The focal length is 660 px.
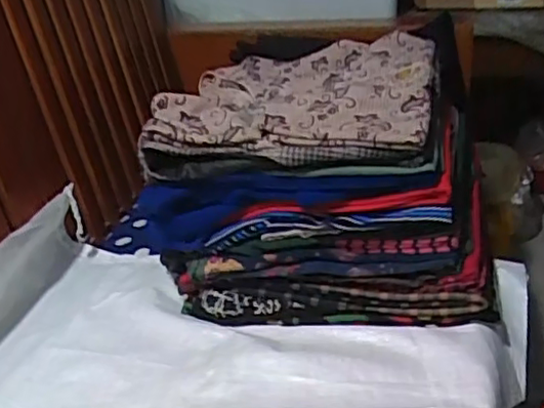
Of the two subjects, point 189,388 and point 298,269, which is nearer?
point 189,388

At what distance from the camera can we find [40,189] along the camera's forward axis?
793mm

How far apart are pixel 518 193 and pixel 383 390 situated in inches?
38.70

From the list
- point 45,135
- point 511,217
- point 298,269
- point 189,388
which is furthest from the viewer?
point 511,217

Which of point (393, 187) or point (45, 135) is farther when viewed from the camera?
point (45, 135)

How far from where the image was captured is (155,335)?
2.179ft

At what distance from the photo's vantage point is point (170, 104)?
0.707 m

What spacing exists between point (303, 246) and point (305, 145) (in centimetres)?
10.9

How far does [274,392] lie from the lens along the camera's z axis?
57.9 centimetres

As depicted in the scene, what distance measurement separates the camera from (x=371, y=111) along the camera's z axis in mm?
654

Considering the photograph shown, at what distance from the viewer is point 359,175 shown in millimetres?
613

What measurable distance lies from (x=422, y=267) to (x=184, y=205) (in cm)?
24.1

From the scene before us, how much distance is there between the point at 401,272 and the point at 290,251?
111 millimetres

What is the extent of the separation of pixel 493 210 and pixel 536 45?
1.127ft

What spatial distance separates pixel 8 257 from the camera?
0.686 m

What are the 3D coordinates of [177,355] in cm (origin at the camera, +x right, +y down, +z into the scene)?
(-9.0, 14.5, 63.6)

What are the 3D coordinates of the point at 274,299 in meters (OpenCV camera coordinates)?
(0.002, 0.097, 0.673)

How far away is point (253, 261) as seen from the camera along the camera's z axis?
2.194ft

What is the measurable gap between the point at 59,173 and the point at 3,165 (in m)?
0.104

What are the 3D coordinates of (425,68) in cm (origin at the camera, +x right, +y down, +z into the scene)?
(16.2, -14.3, 69.6)

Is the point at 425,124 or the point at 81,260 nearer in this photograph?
the point at 425,124

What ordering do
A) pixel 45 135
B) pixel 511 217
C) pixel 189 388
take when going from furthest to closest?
pixel 511 217 > pixel 45 135 > pixel 189 388

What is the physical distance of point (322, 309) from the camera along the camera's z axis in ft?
2.192
